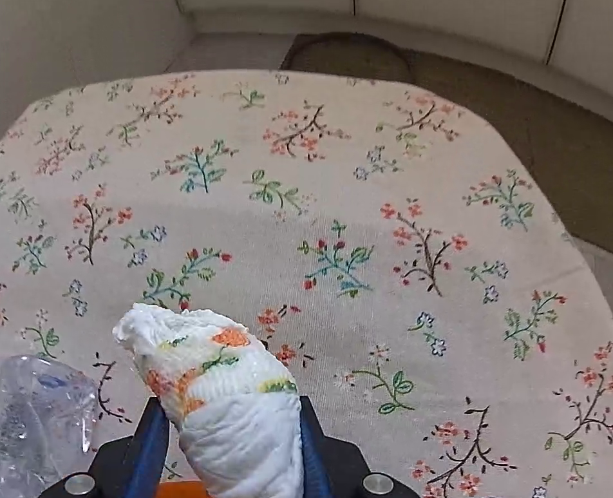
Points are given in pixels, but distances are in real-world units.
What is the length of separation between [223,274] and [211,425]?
130mm

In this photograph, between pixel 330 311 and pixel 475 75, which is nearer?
pixel 330 311

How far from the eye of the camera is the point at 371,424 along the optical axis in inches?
6.91

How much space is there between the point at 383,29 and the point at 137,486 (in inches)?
35.49

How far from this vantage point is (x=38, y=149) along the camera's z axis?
0.977ft

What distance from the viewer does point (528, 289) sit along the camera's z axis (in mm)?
211

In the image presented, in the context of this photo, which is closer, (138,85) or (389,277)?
(389,277)

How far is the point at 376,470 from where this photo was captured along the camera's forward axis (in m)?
0.164

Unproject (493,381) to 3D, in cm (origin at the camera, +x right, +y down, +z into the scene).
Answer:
(10.1, 6.3, 18.4)

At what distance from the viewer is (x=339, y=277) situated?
211mm

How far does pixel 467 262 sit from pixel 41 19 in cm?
66.6

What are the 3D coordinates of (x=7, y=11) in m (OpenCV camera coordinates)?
(-0.402, -0.383, 0.384)

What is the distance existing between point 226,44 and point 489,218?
830 millimetres

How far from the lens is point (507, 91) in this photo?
28.40 inches

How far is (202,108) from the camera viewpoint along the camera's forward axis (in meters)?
0.282

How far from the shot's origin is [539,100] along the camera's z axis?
0.714 m

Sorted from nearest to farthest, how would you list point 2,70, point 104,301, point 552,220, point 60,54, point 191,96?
point 104,301, point 552,220, point 191,96, point 2,70, point 60,54
